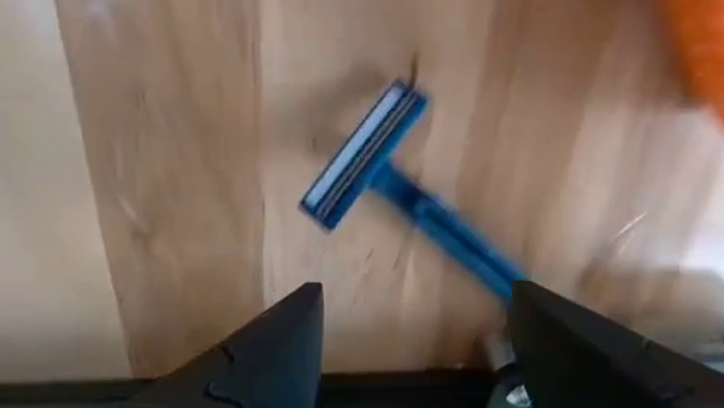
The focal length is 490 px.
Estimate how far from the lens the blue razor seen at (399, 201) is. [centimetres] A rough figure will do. 14
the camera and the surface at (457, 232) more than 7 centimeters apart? yes
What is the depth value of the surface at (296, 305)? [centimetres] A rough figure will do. 9
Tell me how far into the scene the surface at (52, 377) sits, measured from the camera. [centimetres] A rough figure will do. 16
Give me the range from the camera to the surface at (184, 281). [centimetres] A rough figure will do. 15
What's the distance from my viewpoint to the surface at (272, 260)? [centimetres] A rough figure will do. 15
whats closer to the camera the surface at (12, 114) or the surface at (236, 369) surface at (236, 369)
